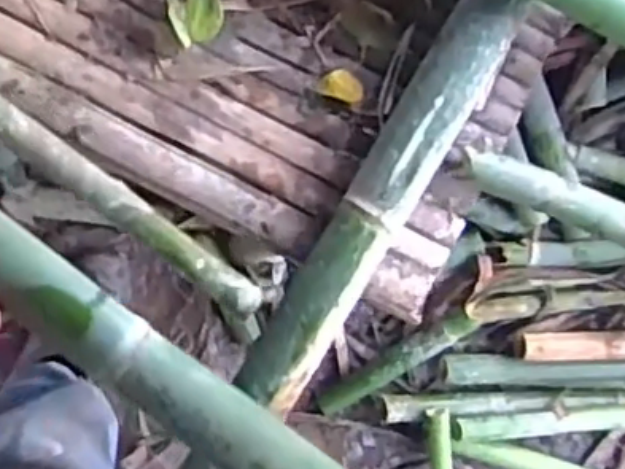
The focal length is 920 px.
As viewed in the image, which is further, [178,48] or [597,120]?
[597,120]

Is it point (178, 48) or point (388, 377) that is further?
point (388, 377)

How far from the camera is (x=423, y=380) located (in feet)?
4.799

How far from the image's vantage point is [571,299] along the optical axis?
1.424 meters

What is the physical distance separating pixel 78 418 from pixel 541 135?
0.768m

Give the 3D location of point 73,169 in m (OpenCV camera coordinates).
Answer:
(-0.218, -0.059, 0.828)

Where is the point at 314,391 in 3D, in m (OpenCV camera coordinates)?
(0.000, 0.246, 1.439)

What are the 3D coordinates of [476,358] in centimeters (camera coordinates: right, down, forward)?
(24.9, 19.1, 143.6)

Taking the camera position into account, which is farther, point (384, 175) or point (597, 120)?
point (597, 120)

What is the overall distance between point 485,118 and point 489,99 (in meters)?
0.019

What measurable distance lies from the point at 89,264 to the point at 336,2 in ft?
2.144

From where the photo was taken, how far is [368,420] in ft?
4.733

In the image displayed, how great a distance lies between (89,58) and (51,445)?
0.362 metres

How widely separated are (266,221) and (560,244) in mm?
637

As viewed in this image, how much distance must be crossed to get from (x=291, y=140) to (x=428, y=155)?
13.4 centimetres

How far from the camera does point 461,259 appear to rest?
54.98 inches

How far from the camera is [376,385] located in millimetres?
1433

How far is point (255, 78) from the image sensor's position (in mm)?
905

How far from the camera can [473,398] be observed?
1.447 metres

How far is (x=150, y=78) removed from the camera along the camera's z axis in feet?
2.874

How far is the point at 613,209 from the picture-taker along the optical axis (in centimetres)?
94.3
